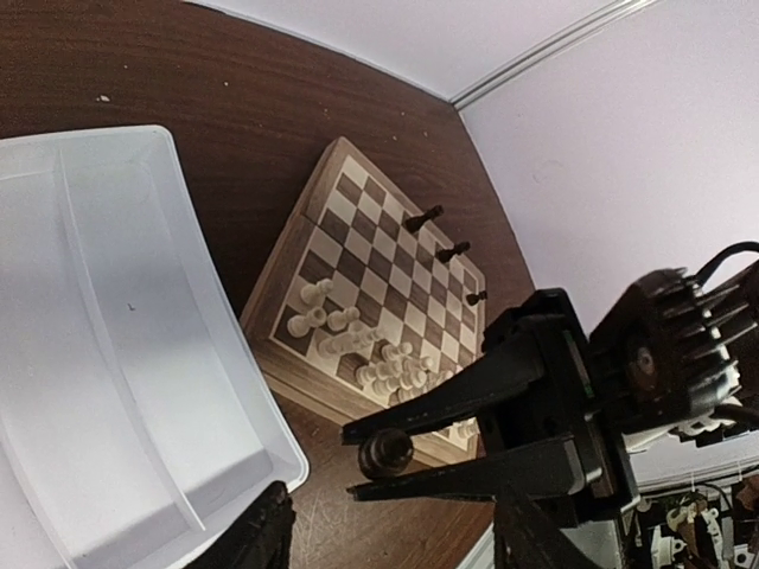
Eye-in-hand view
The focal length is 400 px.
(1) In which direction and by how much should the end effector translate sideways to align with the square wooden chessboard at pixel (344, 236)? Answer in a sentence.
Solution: To be in line with the square wooden chessboard at pixel (344, 236), the fingertips should slide 0.047 metres left.
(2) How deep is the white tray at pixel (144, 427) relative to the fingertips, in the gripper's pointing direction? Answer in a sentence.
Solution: The along-axis distance from the fingertips to the white tray at pixel (144, 427) works out to 0.090 metres.
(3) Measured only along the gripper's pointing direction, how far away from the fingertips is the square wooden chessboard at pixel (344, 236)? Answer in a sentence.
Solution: Moving straight along its axis, the tool tip reaches the level of the square wooden chessboard at pixel (344, 236) after 0.299 metres.
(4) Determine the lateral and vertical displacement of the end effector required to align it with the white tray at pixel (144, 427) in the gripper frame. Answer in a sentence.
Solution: Aligning the claw with the white tray at pixel (144, 427) in the gripper's frame takes 0.154 metres left and 0.072 metres down.
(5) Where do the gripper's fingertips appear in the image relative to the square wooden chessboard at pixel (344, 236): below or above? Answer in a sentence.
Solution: The gripper's fingertips appear below the square wooden chessboard at pixel (344, 236) in the image.
